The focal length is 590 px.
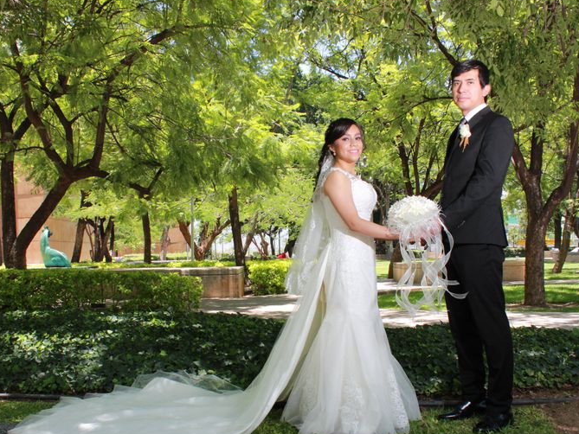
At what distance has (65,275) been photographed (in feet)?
35.4

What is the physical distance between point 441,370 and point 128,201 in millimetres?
14527

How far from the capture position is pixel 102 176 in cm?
1118

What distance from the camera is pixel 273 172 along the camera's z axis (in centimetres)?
1198

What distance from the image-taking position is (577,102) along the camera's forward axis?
33.2 ft

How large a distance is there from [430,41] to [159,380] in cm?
814

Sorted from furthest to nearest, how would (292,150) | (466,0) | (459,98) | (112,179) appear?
1. (292,150)
2. (112,179)
3. (466,0)
4. (459,98)

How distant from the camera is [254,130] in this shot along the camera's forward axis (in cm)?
1240

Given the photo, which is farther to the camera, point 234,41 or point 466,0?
point 234,41

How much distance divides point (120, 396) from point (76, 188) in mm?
12347

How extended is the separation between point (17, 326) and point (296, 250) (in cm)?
474

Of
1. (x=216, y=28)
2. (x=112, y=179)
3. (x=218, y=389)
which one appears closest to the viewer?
(x=218, y=389)

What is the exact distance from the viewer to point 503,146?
4082mm

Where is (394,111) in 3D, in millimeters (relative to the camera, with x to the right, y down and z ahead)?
(2233, -2245, 12652)

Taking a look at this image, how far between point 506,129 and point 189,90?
7468 mm

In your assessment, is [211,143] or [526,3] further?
[211,143]

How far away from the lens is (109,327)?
750 cm

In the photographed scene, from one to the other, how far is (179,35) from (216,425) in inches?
273

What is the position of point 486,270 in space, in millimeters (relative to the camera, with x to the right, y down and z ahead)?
(1361, 368, 4088)

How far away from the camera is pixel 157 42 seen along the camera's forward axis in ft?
32.3

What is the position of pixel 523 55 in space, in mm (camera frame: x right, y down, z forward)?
(2841, -1963, 7250)

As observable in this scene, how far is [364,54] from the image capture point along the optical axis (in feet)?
51.8

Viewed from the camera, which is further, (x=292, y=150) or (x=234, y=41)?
(x=292, y=150)
